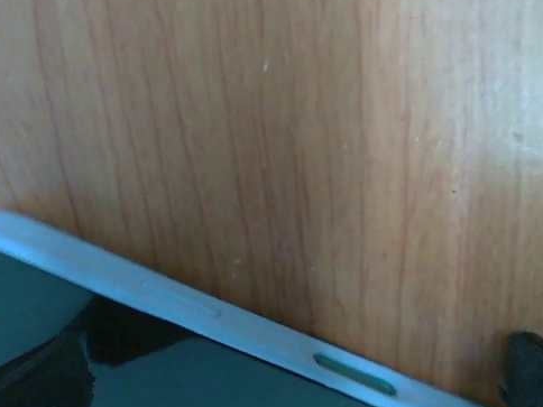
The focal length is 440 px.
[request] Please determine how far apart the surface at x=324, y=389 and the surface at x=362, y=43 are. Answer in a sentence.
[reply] A straight line from the surface at x=324, y=389 to the surface at x=362, y=43 would be 7.2 cm long.
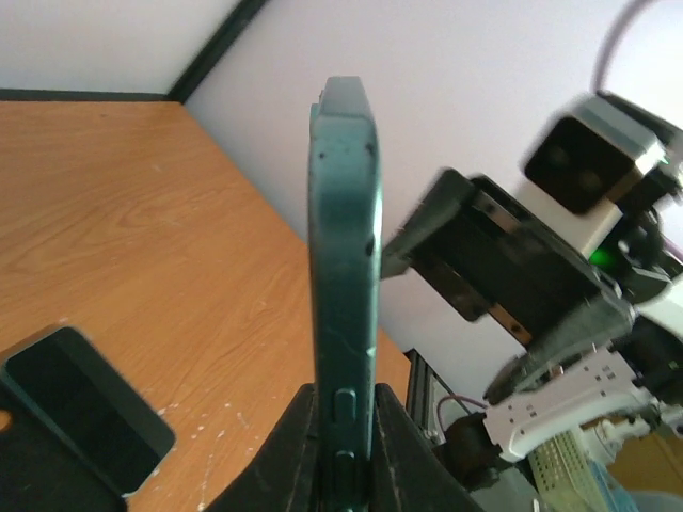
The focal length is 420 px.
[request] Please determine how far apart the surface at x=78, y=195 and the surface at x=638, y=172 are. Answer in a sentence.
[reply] A straight line from the surface at x=78, y=195 to the surface at x=638, y=172 would be 52.6 cm long.
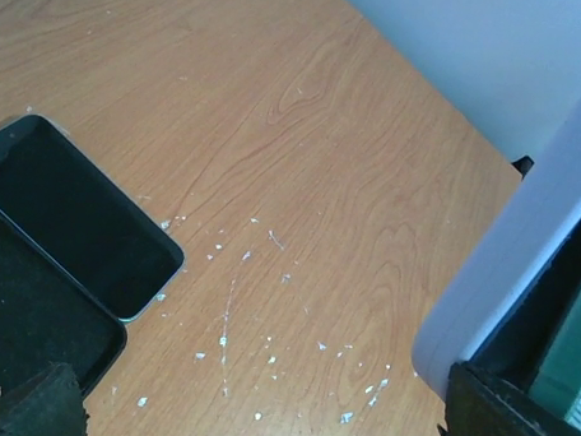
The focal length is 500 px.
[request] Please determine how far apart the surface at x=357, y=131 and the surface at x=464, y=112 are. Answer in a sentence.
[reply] A straight line from the surface at x=357, y=131 to the surface at x=464, y=112 would be 29.4 cm long.
